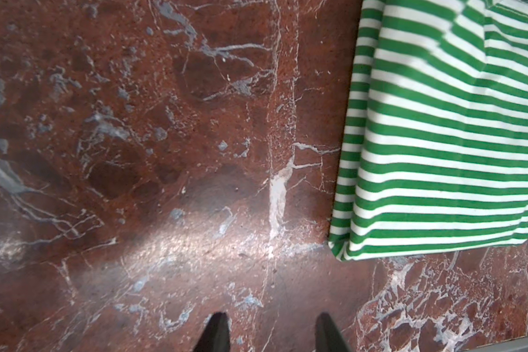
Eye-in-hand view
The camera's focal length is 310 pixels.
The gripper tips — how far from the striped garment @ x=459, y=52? About 17.0 centimetres.
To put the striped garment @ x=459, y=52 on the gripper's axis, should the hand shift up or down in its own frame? Up.
